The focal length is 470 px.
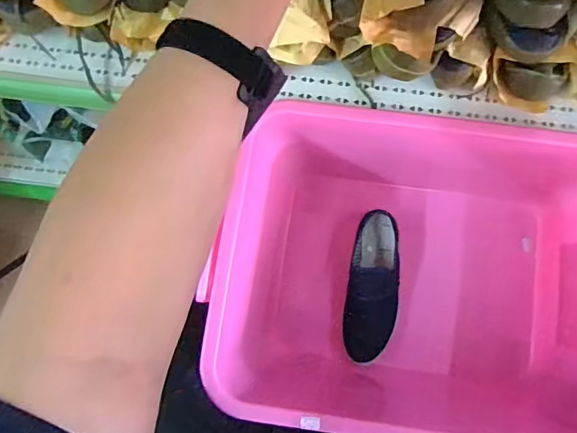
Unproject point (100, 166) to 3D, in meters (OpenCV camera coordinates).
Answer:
(-0.097, -0.027, 0.258)

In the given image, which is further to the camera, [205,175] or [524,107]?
[524,107]

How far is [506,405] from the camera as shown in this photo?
2.609ft

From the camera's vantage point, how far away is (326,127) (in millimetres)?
707

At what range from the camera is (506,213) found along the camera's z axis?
847 mm

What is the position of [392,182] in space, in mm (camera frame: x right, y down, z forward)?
(192, -63, 838)

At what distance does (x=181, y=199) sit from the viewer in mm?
267

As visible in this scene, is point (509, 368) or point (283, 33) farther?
point (509, 368)

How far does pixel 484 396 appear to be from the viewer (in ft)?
2.65

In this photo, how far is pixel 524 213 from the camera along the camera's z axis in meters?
0.84

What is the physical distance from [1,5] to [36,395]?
23.03 inches

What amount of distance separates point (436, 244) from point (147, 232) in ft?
2.28

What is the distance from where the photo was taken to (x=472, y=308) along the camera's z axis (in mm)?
841

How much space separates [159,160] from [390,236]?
620mm

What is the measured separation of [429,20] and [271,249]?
0.45 meters

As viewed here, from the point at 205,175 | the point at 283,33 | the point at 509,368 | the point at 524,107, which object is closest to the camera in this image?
the point at 205,175

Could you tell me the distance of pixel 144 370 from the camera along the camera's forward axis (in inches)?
9.94

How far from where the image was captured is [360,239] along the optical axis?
2.749ft

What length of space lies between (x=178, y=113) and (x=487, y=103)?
0.47m

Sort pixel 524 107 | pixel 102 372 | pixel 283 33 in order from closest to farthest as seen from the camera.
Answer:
1. pixel 102 372
2. pixel 283 33
3. pixel 524 107

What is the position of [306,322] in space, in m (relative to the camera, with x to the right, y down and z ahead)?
(0.037, 0.190, 0.859)

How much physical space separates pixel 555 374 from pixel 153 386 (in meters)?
0.72

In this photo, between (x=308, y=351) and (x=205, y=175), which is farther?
(x=308, y=351)
